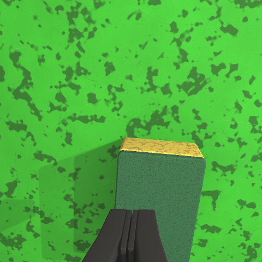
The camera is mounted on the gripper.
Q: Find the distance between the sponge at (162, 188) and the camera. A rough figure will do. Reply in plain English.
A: From the lens, the sponge at (162, 188) is about 17 cm away.
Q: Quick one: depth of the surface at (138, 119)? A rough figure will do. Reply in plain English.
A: Looking through the camera, the surface at (138, 119) is about 19 cm away.
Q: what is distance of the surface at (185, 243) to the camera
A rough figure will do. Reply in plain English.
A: From the look of it, the surface at (185, 243) is 18 cm from the camera.
